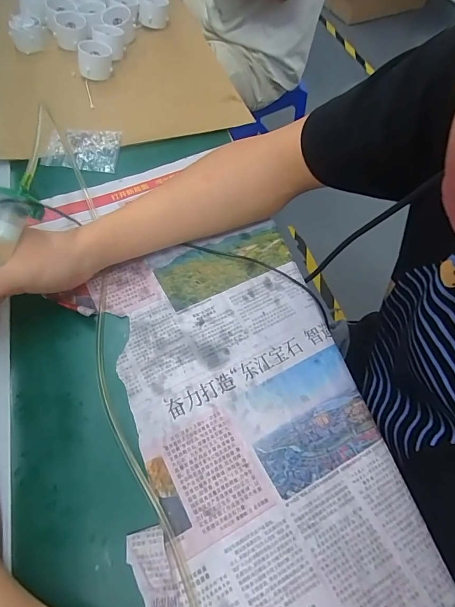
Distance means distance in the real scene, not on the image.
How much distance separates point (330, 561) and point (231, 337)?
7.12 inches

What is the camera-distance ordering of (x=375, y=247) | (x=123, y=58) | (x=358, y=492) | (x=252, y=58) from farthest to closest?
(x=375, y=247), (x=252, y=58), (x=123, y=58), (x=358, y=492)

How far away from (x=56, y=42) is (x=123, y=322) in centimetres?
52.8

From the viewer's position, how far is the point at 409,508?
303 mm

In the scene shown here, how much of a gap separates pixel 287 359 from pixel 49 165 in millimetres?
372

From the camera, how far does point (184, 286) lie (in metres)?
0.37

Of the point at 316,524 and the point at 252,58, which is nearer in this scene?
the point at 316,524

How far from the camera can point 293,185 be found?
0.39m

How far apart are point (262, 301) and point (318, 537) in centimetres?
19.9

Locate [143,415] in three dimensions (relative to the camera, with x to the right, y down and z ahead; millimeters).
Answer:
(-73, 94, 303)

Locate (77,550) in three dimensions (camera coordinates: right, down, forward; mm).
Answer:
(-110, 178, 257)

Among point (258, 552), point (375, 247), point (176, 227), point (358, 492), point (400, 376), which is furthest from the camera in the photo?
point (375, 247)

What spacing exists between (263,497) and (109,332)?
19.1 cm

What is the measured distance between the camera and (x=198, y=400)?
31.8 cm

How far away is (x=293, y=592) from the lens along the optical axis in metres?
0.27

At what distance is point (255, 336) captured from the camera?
0.36 m

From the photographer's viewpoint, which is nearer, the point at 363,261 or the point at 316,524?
the point at 316,524

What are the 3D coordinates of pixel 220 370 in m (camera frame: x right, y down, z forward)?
(-0.008, 0.060, 0.335)

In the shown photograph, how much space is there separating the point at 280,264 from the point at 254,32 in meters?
0.79

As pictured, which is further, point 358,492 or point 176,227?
point 176,227

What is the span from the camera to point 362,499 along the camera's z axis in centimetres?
30.2

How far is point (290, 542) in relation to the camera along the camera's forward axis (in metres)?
0.28

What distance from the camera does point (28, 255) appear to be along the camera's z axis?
27.5cm
